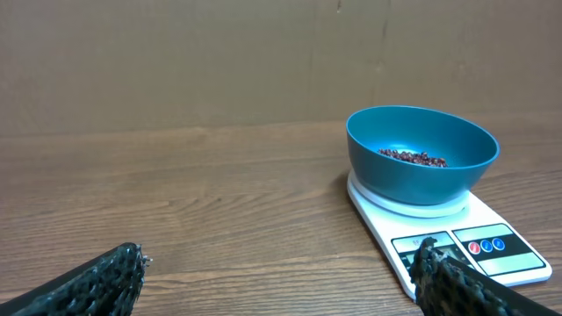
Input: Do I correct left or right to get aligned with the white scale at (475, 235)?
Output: right
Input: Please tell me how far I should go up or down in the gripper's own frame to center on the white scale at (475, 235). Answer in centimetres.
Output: down: 13.5 cm
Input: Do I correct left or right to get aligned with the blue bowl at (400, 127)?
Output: right
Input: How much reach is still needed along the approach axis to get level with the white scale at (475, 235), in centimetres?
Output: around 16.5 cm
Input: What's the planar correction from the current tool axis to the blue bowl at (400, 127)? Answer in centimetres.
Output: right: 17.2 cm, down: 6.9 cm
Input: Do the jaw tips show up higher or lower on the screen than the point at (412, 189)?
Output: lower
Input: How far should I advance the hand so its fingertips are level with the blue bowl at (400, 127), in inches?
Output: around 12.7 in
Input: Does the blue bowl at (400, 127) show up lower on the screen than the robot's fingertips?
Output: no
